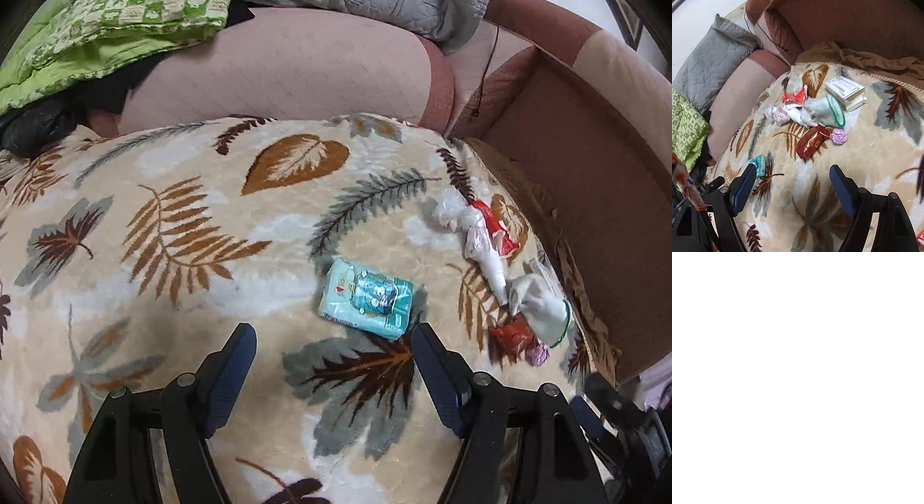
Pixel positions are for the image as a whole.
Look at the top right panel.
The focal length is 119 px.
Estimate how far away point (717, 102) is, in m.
0.563
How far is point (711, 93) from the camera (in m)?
0.547
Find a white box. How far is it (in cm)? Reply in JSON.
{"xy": [846, 90], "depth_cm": 20.5}
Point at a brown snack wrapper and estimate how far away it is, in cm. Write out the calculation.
Pixel: (811, 142)
Edge pixels: (798, 155), (824, 127)
Span in the image = √((824 − 798)² + (155 − 127)²) = 38 px
True span ≈ 7.1 cm
Depth = focal length × true span ÷ span in the image = 119 × 7.1 ÷ 38 = 22.2 cm
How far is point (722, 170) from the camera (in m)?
0.483
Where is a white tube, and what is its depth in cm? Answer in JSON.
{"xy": [794, 114], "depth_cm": 28.7}
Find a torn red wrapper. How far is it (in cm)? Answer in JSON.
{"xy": [795, 97], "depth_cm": 32.5}
